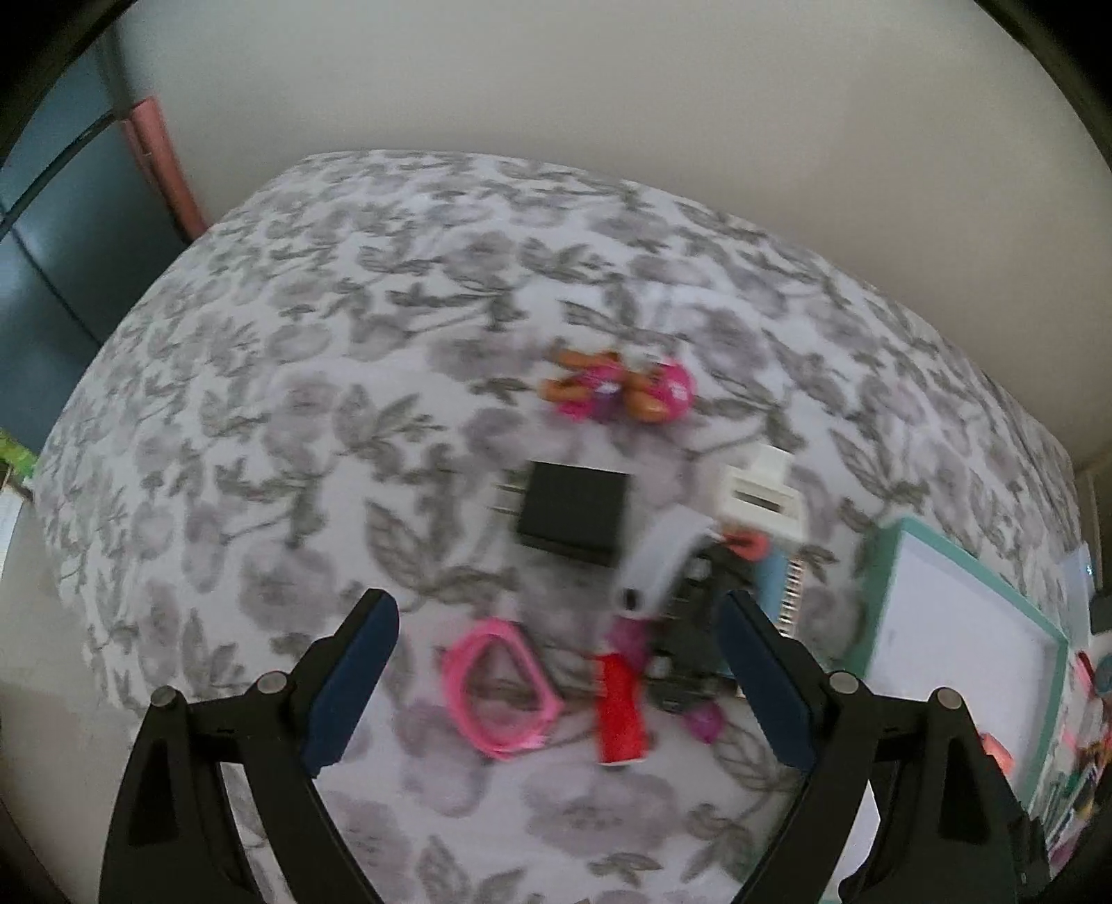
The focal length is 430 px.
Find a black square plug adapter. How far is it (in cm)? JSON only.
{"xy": [574, 515], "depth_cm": 19.6}
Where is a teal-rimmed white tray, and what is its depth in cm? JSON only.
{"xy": [883, 592], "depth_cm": 17.6}
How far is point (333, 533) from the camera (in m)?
0.220
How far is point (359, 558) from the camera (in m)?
0.215
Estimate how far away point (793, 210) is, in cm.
33.1
